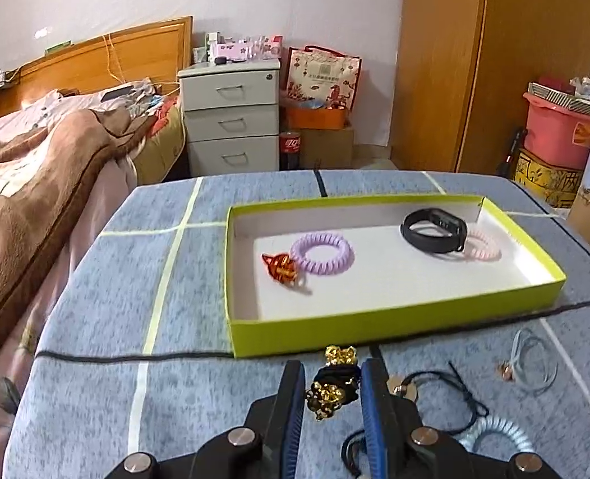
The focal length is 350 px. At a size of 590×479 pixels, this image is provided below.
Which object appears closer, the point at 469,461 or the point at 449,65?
the point at 469,461

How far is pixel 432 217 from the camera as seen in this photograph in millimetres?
331

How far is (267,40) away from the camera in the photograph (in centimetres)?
143.6

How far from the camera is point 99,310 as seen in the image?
0.808ft

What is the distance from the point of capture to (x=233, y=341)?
8.00 inches

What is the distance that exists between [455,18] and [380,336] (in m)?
1.21

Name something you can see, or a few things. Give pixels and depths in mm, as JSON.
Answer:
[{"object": "desk", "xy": [112, 260], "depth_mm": 302}, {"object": "shallow lime-green cardboard box", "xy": [392, 325], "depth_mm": 212}]

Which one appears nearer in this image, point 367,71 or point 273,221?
point 273,221

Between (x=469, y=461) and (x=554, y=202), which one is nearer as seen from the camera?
(x=469, y=461)

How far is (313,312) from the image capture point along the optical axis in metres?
0.24

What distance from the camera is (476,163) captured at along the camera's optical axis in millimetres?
1078

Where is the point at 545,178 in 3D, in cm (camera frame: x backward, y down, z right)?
(-89.6, -22.6, 80.3)

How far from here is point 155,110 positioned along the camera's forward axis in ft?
4.18

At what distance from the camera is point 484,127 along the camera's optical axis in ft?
3.29

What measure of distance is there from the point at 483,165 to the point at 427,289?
1035 mm

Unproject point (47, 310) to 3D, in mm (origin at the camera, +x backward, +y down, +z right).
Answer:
(-433, 95, -394)

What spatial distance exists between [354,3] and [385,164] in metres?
0.90

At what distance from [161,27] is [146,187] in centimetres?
143.1
